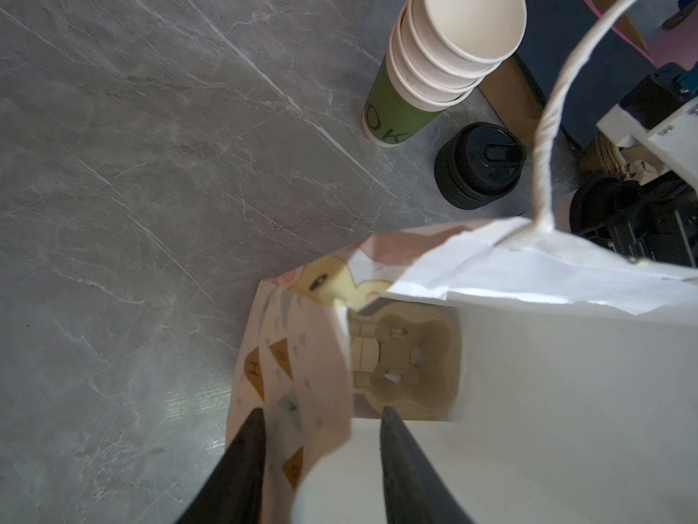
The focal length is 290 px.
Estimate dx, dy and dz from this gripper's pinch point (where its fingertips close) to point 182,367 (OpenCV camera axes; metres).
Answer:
(-0.158, 0.049, 0.187)

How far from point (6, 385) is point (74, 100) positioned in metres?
0.260

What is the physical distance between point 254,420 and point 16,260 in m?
0.327

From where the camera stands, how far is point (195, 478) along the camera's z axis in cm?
27.7

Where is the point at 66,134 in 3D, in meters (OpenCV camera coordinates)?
(-0.281, -0.119, 0.266)

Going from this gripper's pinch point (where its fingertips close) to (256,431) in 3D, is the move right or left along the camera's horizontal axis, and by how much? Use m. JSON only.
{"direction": "left", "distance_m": 0.017}

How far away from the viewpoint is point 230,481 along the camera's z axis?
2.54 inches

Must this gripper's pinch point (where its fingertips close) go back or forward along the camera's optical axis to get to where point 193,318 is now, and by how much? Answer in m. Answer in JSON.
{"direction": "forward", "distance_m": 0.193}

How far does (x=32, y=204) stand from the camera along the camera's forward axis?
253 mm

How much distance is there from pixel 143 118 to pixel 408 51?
26.8cm

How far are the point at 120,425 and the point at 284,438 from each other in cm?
28.0

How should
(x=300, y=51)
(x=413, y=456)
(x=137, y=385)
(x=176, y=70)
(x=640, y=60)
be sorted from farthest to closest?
(x=640, y=60)
(x=300, y=51)
(x=176, y=70)
(x=137, y=385)
(x=413, y=456)

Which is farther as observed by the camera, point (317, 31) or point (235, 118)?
point (317, 31)

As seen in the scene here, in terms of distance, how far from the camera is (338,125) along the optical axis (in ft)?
1.160

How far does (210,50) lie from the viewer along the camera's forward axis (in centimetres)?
31.6

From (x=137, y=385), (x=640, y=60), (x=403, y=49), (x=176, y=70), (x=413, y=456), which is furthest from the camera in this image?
(x=640, y=60)

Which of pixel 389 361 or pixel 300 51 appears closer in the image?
pixel 389 361

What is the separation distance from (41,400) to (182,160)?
246 millimetres

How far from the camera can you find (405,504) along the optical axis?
2.66 inches

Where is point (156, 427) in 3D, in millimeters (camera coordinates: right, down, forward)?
(-186, 149, 270)

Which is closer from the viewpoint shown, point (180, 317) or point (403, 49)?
point (403, 49)

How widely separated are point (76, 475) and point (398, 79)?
0.440 metres

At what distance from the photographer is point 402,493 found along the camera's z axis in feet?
0.230

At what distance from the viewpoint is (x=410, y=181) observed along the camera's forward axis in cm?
37.6

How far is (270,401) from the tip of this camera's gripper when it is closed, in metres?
0.018

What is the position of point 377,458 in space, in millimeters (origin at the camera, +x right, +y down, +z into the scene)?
(20, 137, 224)

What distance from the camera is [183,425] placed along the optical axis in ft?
0.910
